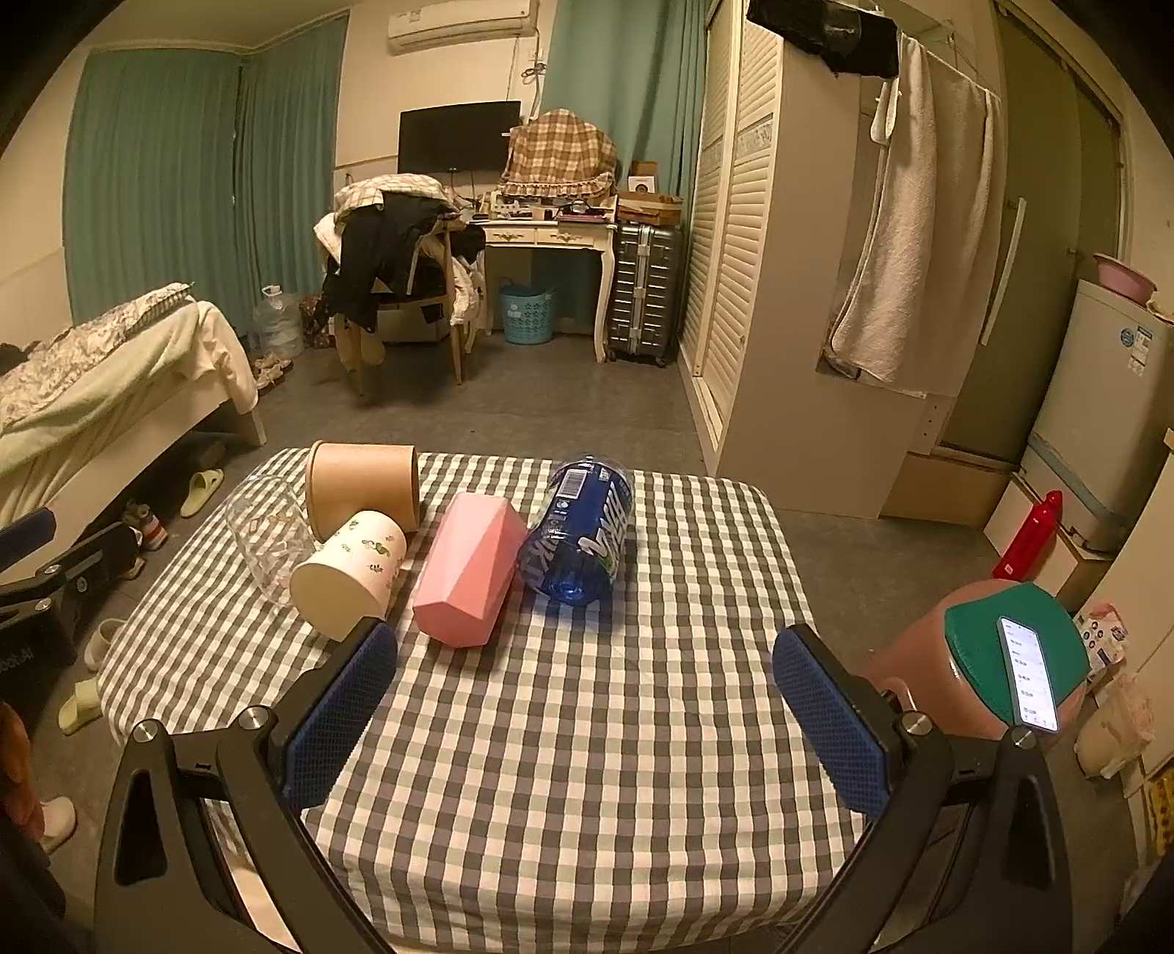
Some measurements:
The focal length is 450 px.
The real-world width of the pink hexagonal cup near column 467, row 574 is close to 5.7 cm.
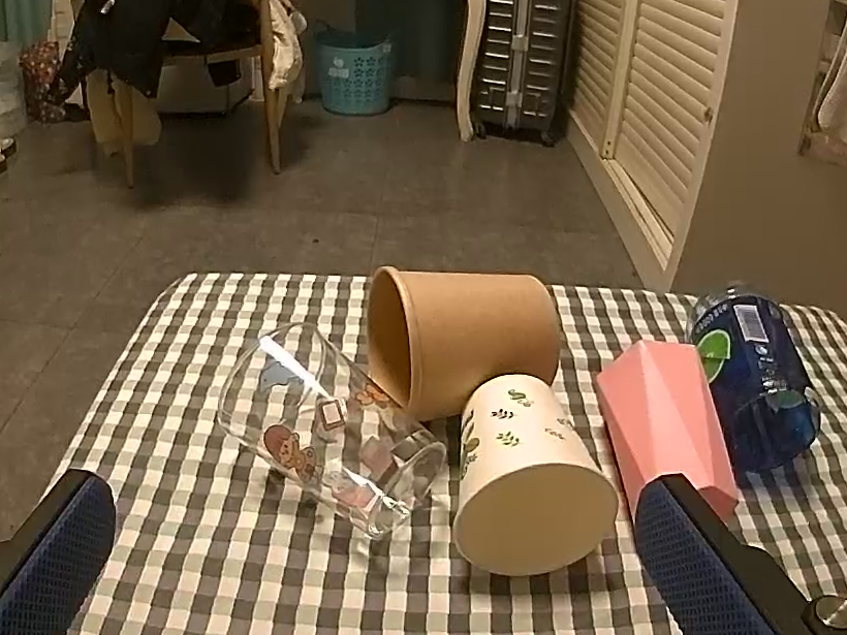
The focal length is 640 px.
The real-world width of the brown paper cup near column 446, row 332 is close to 7.4 cm.
